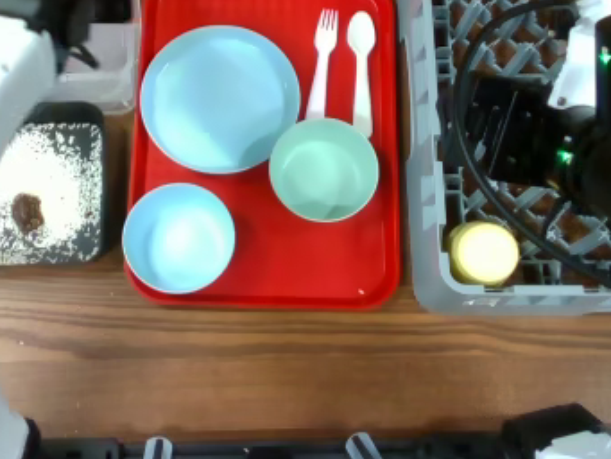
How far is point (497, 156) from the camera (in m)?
0.546
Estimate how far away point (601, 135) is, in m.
0.495
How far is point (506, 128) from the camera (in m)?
0.541
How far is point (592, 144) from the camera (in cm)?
50.6
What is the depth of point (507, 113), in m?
0.538
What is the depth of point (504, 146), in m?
0.545
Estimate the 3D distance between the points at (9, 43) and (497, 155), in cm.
33.0
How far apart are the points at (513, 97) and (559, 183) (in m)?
0.063
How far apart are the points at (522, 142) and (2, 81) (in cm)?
34.2
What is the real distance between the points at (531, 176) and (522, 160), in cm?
1.5
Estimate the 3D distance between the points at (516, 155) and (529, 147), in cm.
1.0
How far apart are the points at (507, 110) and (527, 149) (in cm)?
3.3
